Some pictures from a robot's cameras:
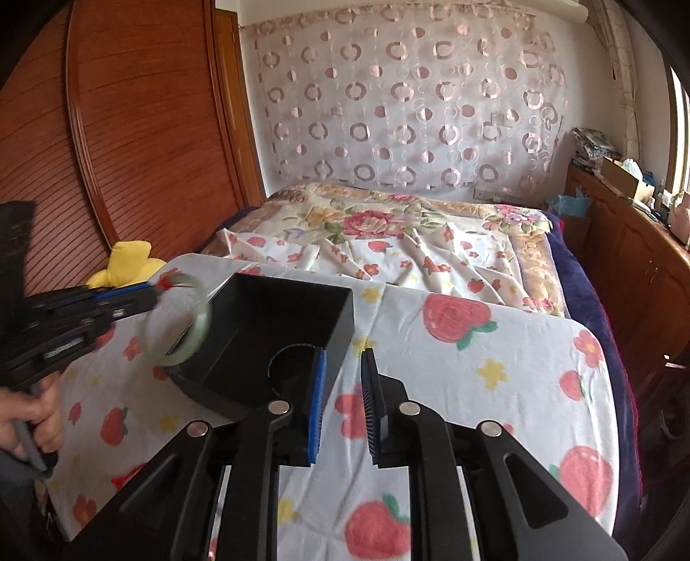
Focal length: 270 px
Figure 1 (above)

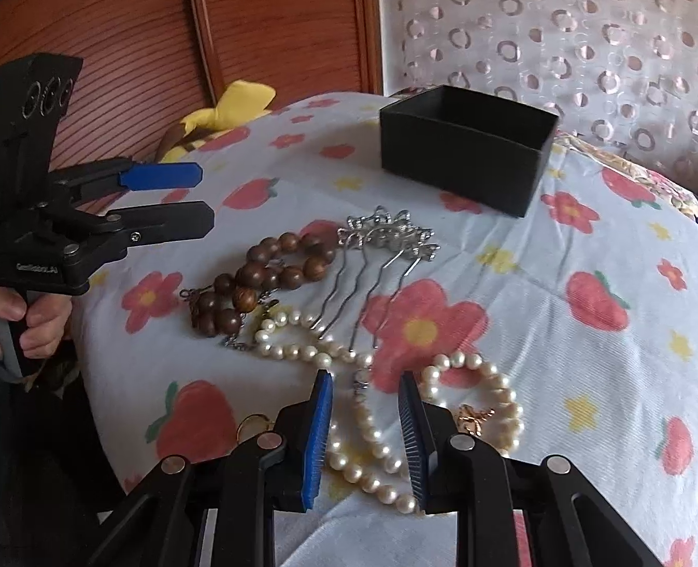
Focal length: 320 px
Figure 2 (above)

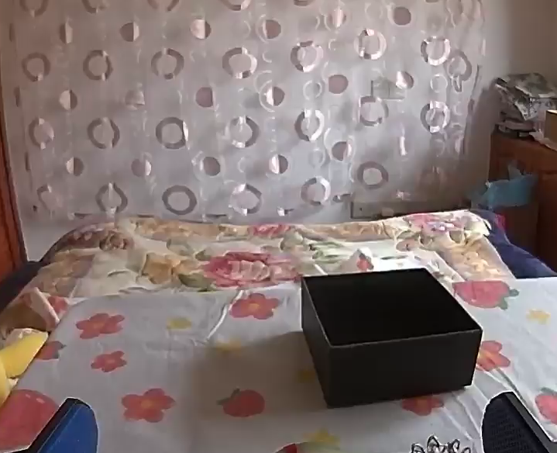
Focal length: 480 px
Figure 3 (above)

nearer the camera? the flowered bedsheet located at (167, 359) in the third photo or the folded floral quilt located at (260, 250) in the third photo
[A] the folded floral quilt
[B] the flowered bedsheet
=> B
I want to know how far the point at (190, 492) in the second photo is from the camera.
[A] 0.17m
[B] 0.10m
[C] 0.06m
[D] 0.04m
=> C
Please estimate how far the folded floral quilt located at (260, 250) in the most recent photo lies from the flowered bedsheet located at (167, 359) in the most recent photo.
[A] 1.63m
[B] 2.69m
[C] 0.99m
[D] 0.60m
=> C
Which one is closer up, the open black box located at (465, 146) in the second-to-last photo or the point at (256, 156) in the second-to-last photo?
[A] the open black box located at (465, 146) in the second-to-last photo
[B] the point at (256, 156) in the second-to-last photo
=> A
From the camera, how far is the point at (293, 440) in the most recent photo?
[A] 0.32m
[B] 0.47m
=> A
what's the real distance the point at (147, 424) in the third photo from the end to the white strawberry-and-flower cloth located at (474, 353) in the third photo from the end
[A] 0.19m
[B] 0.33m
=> B
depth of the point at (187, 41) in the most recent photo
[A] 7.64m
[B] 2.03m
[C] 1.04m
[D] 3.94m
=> B
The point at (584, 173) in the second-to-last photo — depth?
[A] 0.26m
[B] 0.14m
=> A
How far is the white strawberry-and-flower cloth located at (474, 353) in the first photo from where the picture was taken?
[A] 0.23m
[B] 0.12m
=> A
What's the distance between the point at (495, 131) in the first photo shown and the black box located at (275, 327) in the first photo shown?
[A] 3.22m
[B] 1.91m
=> B
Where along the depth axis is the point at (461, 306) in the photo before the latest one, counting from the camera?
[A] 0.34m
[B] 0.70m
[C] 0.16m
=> C
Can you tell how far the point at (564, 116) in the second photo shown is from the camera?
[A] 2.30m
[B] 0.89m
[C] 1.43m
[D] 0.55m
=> C
